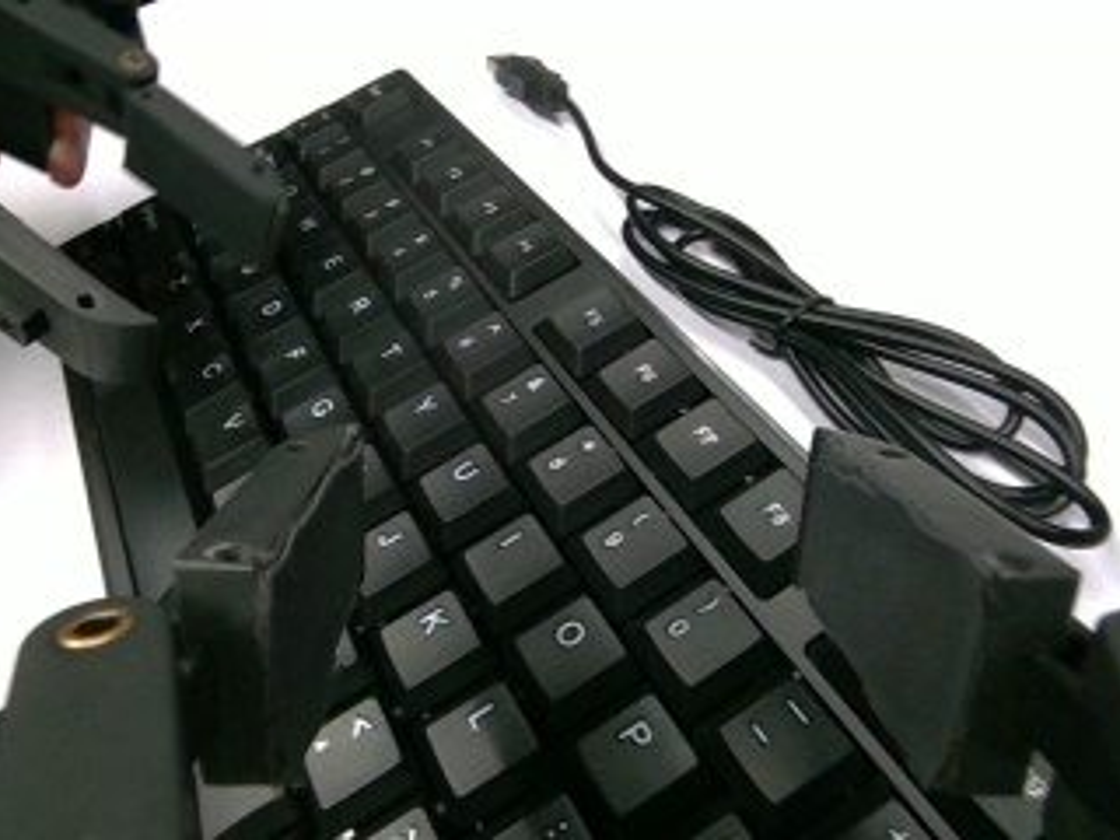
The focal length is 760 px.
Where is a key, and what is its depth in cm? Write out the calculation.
Location: (551, 481)
Edge pixels: (540, 504), (617, 455)
Size in the image = √((617 − 540)² + (504 − 455)²) = 91 px
Actual size ≈ 1.7 cm
Depth = focal length × actual size / size in the image = 760 × 1.7 / 91 = 14.2 cm
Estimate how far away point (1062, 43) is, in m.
0.213
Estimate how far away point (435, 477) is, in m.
0.146
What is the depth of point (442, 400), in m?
0.157
